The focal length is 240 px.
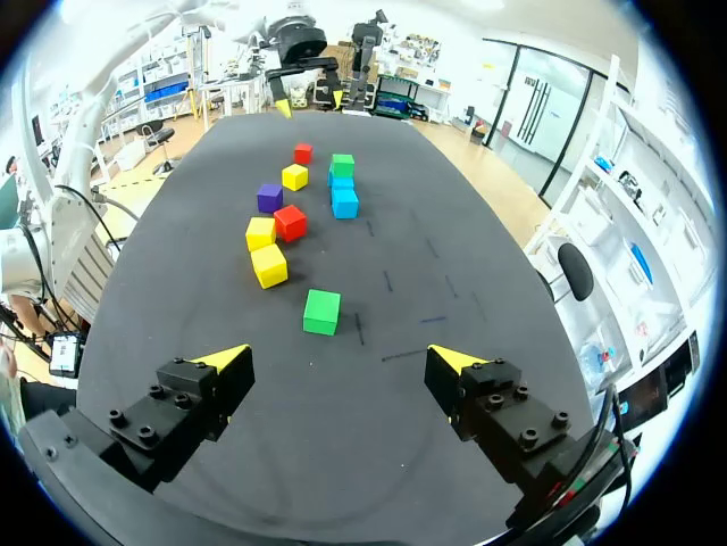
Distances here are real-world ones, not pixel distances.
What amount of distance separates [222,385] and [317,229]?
0.866 feet

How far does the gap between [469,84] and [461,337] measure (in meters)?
5.021

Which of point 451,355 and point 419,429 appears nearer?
point 451,355

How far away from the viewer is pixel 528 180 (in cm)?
275.3

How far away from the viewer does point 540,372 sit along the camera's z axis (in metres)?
0.213

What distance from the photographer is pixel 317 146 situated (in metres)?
0.502

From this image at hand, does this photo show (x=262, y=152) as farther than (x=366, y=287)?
Yes

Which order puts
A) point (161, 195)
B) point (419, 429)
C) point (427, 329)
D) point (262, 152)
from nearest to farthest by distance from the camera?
1. point (419, 429)
2. point (427, 329)
3. point (161, 195)
4. point (262, 152)

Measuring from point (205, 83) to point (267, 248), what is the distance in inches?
99.07

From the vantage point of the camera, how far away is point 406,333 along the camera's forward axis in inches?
9.29

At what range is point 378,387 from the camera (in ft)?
0.647

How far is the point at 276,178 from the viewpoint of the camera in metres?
0.392

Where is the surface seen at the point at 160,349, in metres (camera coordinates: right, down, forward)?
(-0.192, 0.086, 0.179)

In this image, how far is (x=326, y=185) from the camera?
1.280ft

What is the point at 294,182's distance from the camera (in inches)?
14.09

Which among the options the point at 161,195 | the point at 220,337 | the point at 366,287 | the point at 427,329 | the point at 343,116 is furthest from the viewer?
the point at 343,116

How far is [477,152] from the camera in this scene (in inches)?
118.95

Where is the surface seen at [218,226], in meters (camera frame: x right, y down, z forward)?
(-0.181, -0.054, 0.298)

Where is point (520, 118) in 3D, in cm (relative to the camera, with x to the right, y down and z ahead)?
(293.8, -250.1, 272.0)

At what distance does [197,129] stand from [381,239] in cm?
363.2

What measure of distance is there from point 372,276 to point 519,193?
313.7 centimetres

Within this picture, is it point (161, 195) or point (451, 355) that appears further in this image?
point (161, 195)

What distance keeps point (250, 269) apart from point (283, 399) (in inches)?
5.92
